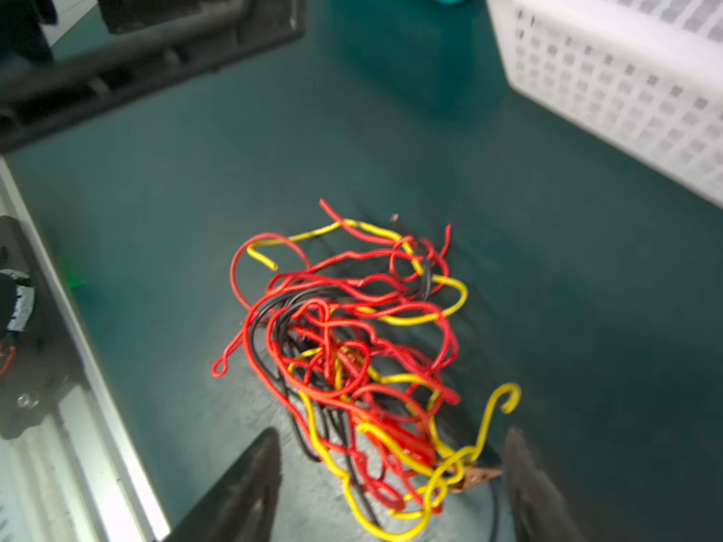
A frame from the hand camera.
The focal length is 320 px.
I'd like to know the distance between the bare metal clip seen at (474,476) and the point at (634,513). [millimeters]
80 millimeters

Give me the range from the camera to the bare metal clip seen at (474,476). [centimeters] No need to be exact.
17 centimeters

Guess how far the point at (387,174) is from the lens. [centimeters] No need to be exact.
25 centimeters

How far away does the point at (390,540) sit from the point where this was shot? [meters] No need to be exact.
0.17 meters

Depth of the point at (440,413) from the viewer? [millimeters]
194 millimeters

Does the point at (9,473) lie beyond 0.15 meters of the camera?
yes

